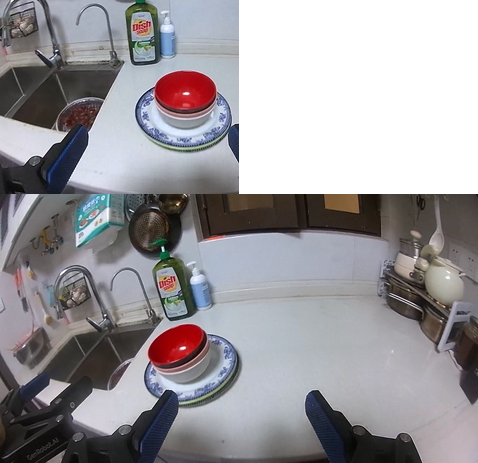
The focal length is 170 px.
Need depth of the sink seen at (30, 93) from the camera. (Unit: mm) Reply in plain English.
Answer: That's 623 millimeters.
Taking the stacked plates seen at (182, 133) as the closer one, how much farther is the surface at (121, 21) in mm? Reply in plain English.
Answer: Roughly 330 millimeters.
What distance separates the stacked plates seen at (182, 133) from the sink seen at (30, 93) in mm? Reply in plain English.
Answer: Somewhere around 580 millimeters.
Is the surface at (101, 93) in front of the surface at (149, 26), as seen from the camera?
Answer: no
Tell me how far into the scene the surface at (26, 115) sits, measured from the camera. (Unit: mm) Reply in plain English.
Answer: Close to 589 millimeters.
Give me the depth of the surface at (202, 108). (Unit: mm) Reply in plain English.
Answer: The surface at (202, 108) sits about 274 millimeters away.
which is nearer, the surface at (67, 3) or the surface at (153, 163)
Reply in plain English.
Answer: The surface at (153, 163) is closer to the camera.
